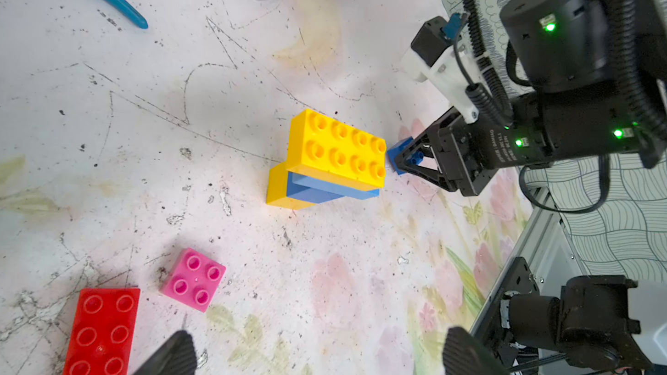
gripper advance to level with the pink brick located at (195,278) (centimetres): 9.9
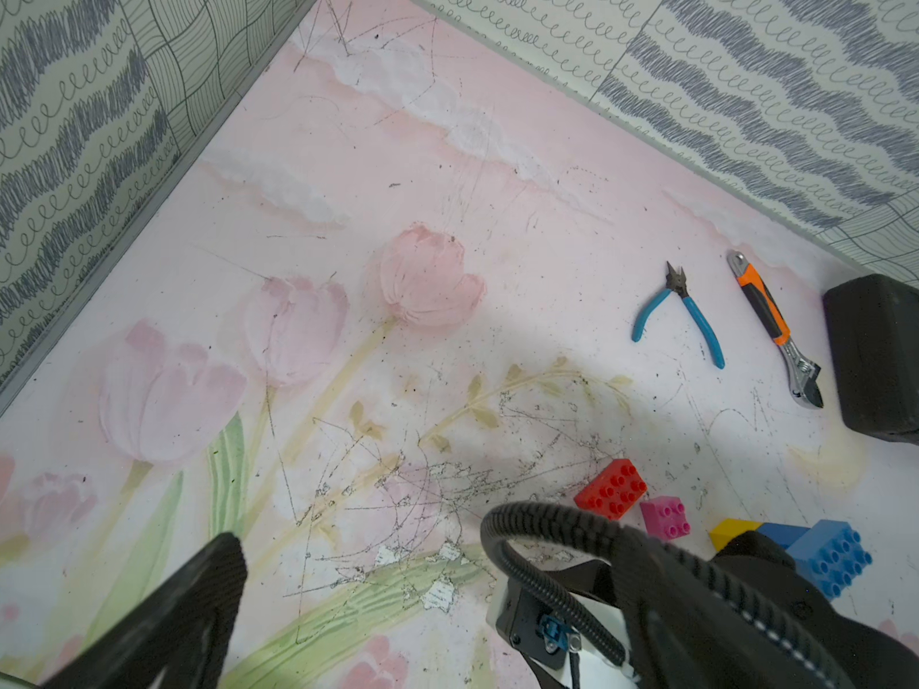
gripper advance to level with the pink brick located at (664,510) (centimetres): 19.0
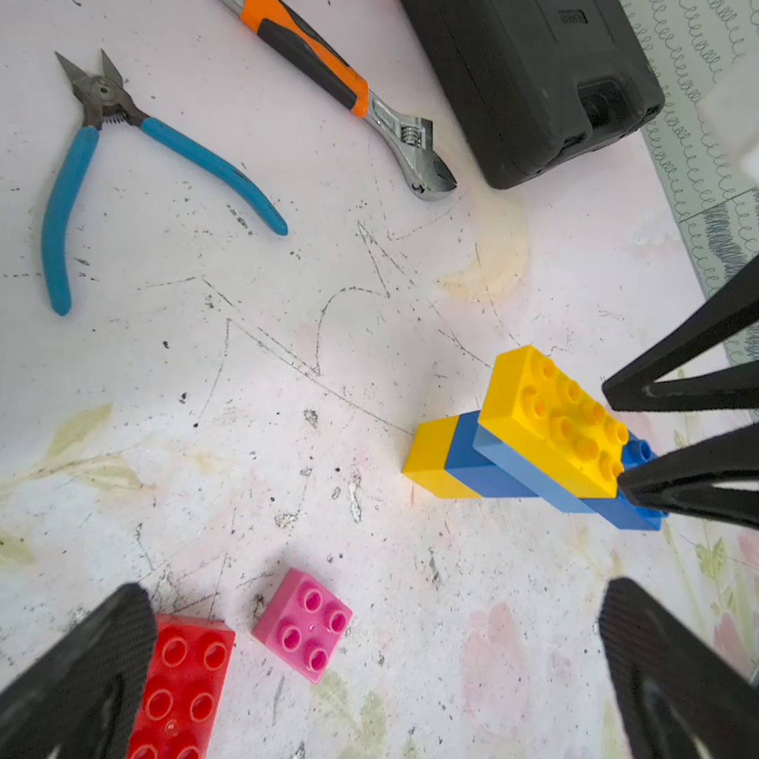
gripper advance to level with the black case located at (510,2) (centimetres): 35.0
